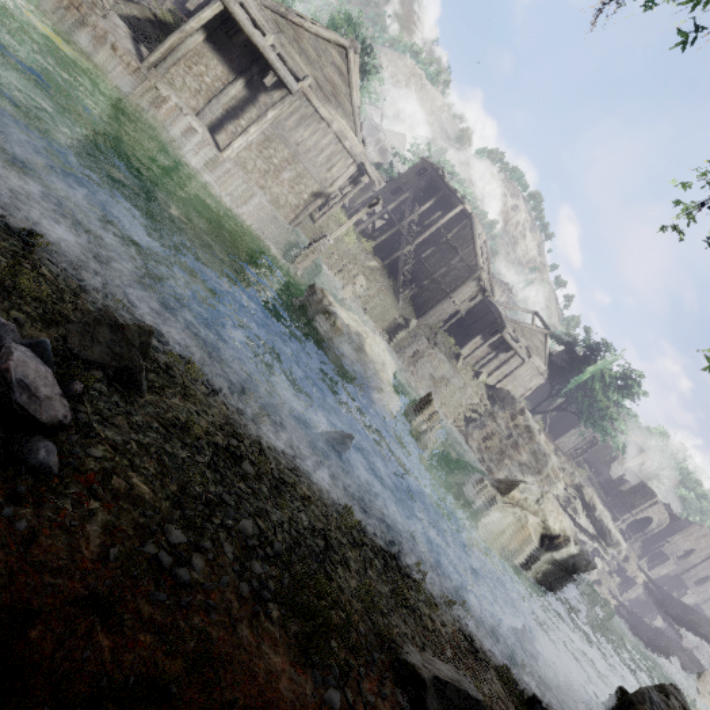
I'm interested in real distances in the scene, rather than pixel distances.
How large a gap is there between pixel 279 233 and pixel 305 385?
37.9 feet

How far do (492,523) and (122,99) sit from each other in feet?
80.3

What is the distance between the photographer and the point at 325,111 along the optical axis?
2258 centimetres

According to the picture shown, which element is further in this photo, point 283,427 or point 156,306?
point 283,427

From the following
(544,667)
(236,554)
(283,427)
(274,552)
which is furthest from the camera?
(544,667)

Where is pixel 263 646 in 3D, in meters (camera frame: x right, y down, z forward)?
(-0.84, 2.72, 4.31)

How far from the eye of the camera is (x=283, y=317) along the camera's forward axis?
17.0 metres

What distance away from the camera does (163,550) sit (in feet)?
13.7

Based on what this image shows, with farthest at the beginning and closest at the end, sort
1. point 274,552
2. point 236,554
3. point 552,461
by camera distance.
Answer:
point 552,461 > point 274,552 > point 236,554

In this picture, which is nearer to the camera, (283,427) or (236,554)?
(236,554)

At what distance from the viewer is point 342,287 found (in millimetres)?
27985

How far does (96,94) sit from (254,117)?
25.8ft

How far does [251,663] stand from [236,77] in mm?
24371

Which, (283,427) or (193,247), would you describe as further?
(193,247)

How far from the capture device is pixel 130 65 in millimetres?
18371

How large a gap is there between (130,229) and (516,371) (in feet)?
136

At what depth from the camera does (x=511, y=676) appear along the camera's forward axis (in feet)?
31.8

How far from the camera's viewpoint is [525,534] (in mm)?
19901

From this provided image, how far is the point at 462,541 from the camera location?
17452mm

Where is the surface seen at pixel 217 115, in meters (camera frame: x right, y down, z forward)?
(-7.12, -12.50, 22.13)

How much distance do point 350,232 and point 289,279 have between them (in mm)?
14636

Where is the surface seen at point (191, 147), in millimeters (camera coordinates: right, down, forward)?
(-7672, -9872, 20233)

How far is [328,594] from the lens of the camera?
5980mm
